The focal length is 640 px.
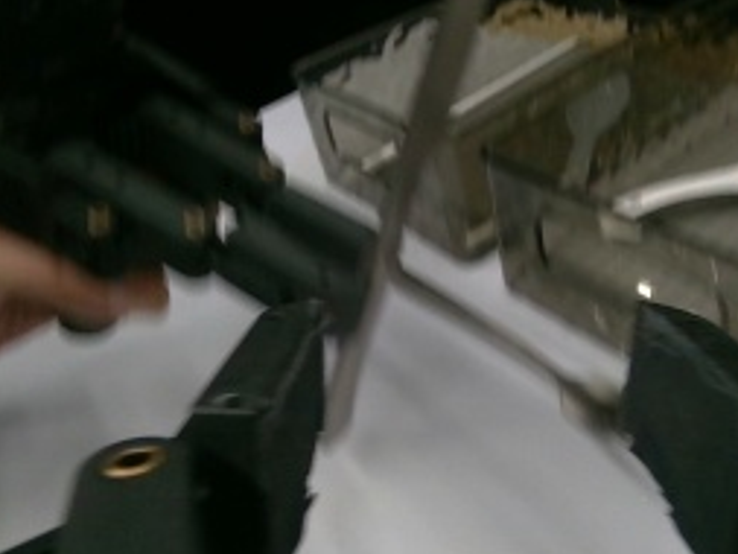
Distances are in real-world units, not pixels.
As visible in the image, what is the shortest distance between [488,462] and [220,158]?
0.146m

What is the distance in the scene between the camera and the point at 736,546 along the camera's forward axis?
6.6 centimetres

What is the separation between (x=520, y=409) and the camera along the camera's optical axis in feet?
0.825

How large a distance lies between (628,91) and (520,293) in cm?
12.1

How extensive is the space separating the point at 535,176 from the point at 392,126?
9.4 cm

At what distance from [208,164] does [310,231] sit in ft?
0.133

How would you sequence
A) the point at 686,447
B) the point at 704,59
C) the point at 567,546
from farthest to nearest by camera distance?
1. the point at 704,59
2. the point at 567,546
3. the point at 686,447

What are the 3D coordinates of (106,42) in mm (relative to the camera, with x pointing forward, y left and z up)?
(197, 78, 70)

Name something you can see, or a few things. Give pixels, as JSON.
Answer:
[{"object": "knife", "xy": [409, 167]}]

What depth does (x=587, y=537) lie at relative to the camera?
8.05 inches

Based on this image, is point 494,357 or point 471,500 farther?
point 494,357

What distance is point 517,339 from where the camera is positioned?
0.281 metres

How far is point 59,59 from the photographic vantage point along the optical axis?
18.7 cm

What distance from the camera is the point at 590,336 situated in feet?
0.874

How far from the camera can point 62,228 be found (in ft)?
0.560

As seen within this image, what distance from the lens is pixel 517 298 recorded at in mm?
301

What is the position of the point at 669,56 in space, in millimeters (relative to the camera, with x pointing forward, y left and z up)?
(324, -158, 115)

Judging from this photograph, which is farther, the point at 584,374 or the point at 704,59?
the point at 704,59
